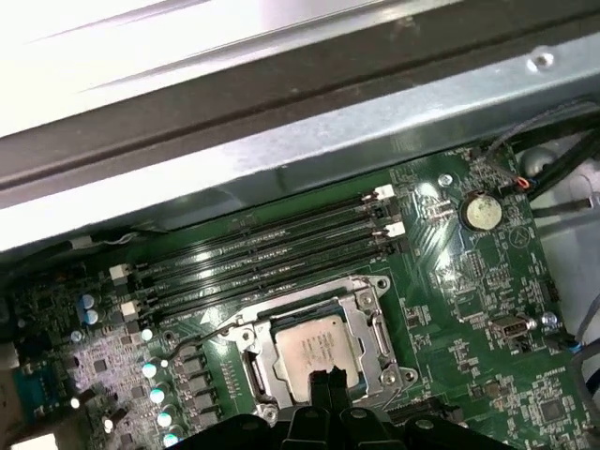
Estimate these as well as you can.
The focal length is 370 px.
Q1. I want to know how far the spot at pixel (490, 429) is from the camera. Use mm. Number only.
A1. 214

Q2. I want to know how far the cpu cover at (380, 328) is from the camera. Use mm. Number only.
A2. 206

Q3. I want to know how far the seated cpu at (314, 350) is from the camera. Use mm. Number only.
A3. 205

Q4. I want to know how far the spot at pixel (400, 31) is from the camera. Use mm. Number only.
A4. 63

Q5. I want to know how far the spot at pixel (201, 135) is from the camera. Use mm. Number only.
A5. 64

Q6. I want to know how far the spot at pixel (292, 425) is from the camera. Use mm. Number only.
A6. 106

